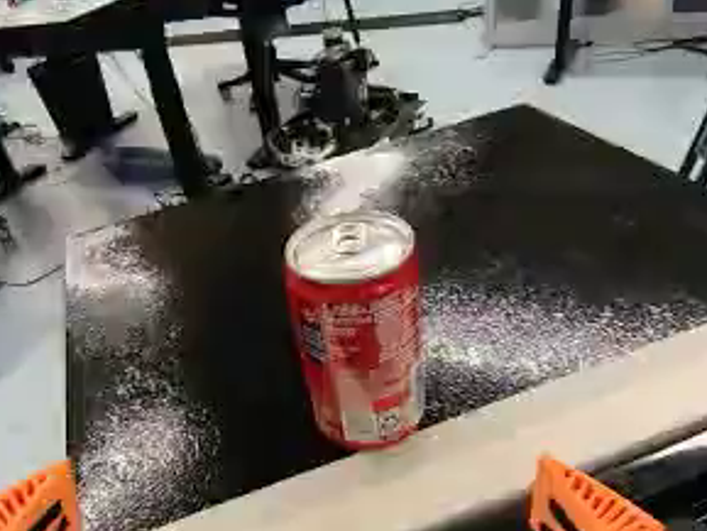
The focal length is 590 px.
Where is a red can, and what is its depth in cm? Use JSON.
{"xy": [355, 287], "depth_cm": 22.5}
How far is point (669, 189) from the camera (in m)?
0.425
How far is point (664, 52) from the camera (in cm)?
289.9
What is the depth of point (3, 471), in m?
1.402
